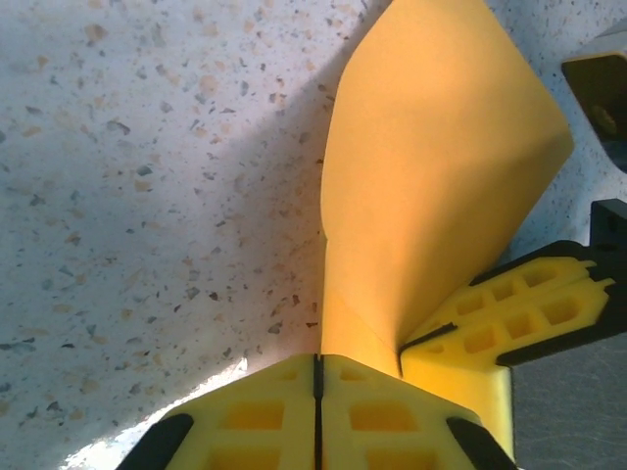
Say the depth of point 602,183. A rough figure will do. Estimated at 19 centimetres.
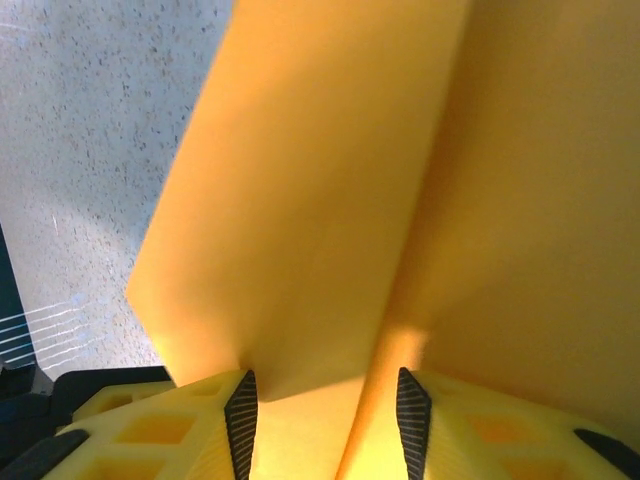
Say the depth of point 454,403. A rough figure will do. Estimated at 7 centimetres.
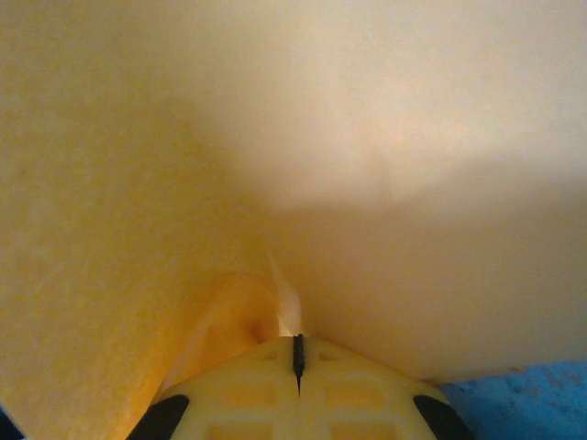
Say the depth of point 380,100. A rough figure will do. Estimated at 6 centimetres.
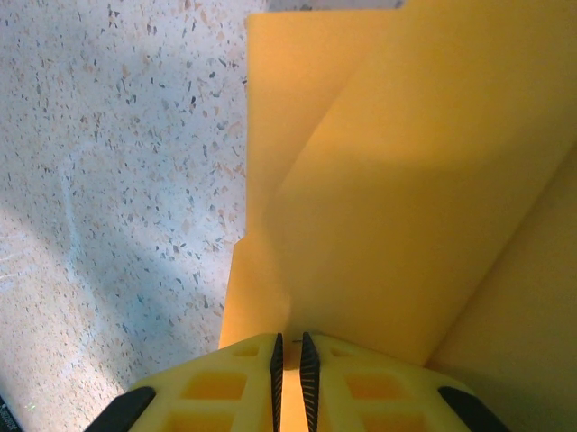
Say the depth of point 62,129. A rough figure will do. Estimated at 16 centimetres.
